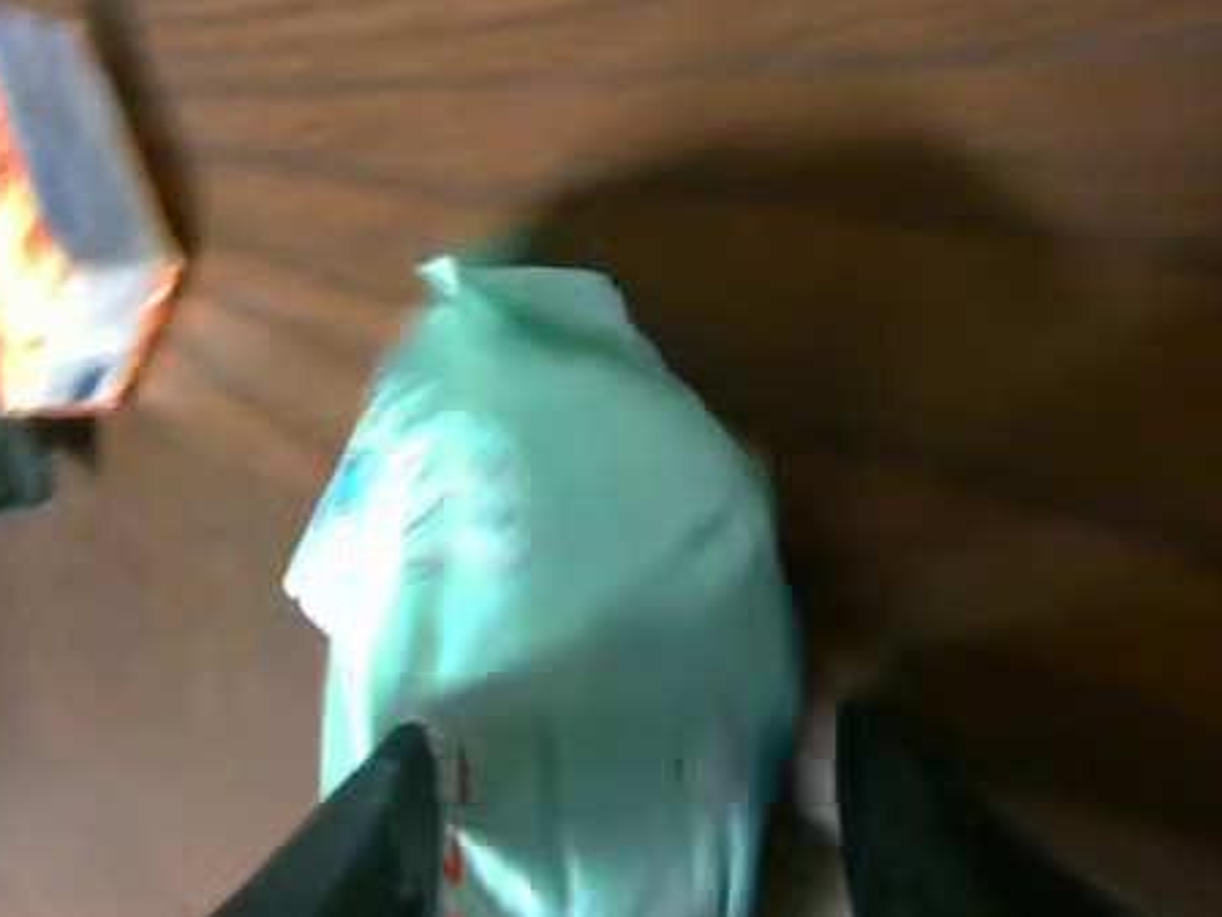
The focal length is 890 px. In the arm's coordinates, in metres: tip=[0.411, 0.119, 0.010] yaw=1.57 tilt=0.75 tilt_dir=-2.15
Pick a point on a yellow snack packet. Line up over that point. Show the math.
Yellow snack packet: at (34, 178)
Where the gripper would land: (607, 785)
Offset right in the picture ≈ -0.136 m
Offset up in the picture ≈ 0.086 m
Picture right, in the arm's axes = (cos(yaw), sin(yaw)) = (cos(1.57), sin(1.57)) = (0.001, 1.000)
Picture up, in the arm's axes = (-sin(yaw), cos(yaw)) = (-1.000, 0.001)
Move = offset right × picture right + offset up × picture up = -0.136 × (0.001, 1.000) + 0.086 × (-1.000, 0.001) = (-0.086, -0.136) m
New position = tip + move = (0.411, 0.119) + (-0.086, -0.136) = (0.325, -0.017) m
Distance to move = √((-0.086)² + (-0.136)²) = 0.161 m
Lined up to begin with (within 0.02 m)? 0.161 ≥ 0.02, so no
